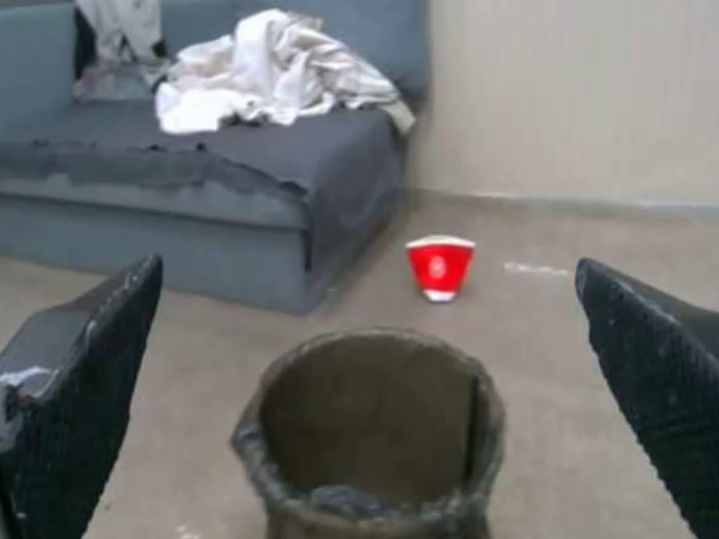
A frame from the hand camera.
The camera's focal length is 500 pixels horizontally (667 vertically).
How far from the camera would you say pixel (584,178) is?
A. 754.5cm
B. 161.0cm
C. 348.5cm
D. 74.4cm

B

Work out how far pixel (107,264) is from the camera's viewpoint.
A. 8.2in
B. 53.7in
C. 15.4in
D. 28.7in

B

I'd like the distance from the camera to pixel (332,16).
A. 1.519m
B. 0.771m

A

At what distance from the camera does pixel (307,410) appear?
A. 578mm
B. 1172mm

A

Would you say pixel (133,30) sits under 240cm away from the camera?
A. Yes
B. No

A

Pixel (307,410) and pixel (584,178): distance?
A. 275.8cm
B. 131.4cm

B

